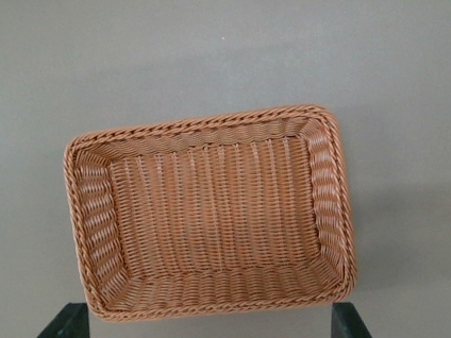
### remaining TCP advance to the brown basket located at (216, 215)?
38.6 centimetres

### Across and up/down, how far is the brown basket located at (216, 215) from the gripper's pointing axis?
left 1.8 centimetres, then down 5.0 centimetres

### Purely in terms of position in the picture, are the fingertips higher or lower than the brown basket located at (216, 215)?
lower

